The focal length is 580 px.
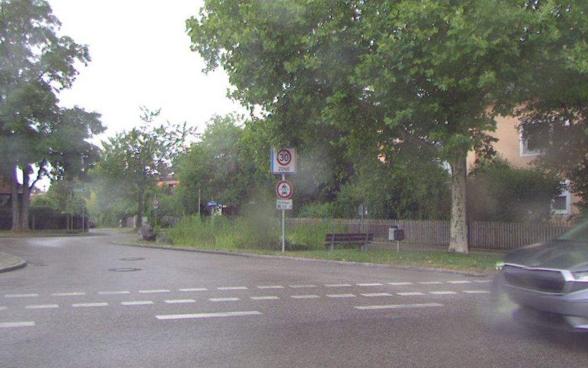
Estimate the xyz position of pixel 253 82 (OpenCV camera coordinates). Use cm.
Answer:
(-113, -260, 1550)

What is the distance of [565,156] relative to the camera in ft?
59.9

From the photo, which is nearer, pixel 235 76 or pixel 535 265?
pixel 535 265

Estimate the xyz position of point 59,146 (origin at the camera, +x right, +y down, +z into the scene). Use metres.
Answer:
(-14.71, -2.23, 35.29)

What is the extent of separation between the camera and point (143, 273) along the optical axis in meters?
11.5

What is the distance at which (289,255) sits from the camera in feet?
56.6

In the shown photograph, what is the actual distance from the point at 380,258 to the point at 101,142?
34990mm

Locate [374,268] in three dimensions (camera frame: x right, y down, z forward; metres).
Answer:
(1.88, 1.91, 13.61)

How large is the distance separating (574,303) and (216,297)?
191 inches

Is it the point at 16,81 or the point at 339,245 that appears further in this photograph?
the point at 16,81

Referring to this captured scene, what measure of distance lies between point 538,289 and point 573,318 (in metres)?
0.50

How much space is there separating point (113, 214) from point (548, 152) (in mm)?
52883

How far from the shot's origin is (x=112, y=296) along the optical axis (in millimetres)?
8718

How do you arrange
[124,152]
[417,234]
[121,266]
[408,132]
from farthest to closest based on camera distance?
[124,152] → [417,234] → [408,132] → [121,266]

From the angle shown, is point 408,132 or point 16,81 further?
point 16,81

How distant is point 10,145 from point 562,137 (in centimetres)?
2899

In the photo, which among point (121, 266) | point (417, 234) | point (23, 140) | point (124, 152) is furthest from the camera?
point (124, 152)

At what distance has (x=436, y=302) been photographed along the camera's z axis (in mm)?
8934

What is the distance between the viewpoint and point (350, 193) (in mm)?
29365

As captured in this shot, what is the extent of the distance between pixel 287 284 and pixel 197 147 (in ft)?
115

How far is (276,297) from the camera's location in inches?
349

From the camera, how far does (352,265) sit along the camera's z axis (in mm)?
14139

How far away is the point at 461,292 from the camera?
10.0 meters
